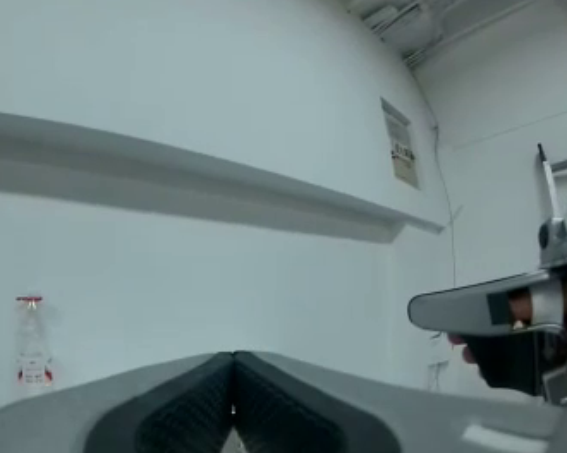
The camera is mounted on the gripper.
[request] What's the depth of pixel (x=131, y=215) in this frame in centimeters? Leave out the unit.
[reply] 66.2
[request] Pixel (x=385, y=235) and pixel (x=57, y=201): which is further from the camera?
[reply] pixel (x=385, y=235)
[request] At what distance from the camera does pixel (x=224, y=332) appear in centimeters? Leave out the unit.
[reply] 80.7
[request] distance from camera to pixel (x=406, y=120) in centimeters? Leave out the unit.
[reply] 175.5
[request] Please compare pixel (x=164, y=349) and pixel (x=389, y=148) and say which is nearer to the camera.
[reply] pixel (x=164, y=349)
